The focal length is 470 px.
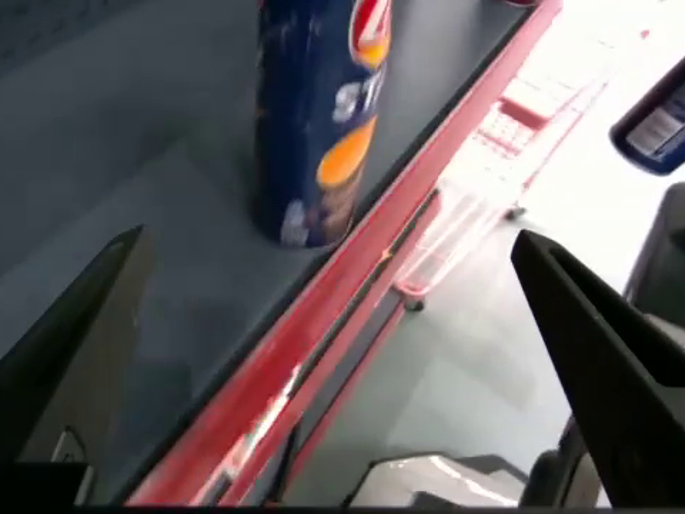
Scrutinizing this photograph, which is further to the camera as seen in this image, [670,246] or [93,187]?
[670,246]

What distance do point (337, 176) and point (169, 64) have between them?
0.231m

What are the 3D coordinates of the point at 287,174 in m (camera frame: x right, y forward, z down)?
(-0.030, 0.256, -0.044)

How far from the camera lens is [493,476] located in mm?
992

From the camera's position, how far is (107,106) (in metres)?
0.352

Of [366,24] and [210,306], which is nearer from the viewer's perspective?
[366,24]

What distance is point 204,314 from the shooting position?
0.270 metres

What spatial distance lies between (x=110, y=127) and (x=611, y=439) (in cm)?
36.0

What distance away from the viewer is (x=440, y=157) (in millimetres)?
405

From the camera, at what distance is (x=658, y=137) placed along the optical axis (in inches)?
16.94

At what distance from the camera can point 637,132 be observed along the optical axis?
1.447 feet

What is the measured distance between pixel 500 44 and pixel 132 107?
1.159 feet

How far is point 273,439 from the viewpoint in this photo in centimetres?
64.8

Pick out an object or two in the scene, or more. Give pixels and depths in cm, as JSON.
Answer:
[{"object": "blue can", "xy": [308, 116], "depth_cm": 22.0}]

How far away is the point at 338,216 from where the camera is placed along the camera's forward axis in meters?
0.291

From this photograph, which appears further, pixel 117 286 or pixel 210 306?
pixel 210 306

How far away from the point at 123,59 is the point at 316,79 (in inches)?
10.54

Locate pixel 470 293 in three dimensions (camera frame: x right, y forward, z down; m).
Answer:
(0.381, 1.457, 0.112)
